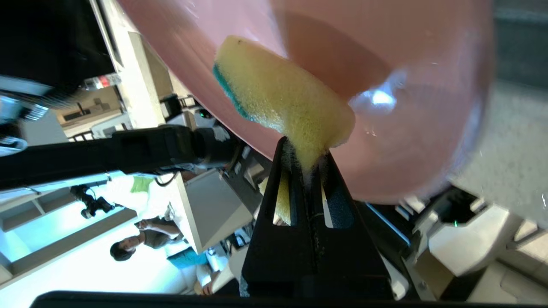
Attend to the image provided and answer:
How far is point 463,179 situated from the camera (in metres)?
0.26

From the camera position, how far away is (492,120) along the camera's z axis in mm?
219

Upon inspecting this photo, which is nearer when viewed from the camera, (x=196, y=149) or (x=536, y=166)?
(x=536, y=166)

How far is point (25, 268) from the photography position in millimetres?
3113

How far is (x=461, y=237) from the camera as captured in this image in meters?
0.94

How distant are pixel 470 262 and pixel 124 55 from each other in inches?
59.49

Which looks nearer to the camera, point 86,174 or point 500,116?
point 500,116

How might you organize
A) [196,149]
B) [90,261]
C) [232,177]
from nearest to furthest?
[196,149] < [232,177] < [90,261]

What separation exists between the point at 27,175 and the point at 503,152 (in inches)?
21.84

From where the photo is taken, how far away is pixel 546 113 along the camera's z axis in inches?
7.68

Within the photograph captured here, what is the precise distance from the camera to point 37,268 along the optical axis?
312.3 cm

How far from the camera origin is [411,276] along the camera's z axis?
429 mm

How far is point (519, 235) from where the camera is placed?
2.750ft

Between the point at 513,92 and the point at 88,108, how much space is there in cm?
342.3

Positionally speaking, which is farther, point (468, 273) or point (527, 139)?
point (468, 273)

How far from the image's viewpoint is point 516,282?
3.350 ft

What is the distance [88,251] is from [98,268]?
25.6 cm

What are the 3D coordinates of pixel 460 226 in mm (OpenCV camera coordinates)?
(641, 249, 932)

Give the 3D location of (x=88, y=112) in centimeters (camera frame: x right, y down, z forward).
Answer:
(-193.7, -43.4, 287.6)

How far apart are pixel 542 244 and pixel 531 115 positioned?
1.16 metres

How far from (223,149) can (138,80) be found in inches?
29.00

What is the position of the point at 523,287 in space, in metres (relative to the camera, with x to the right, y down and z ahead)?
(0.929, 0.496, 1.006)

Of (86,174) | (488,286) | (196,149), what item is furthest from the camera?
(488,286)
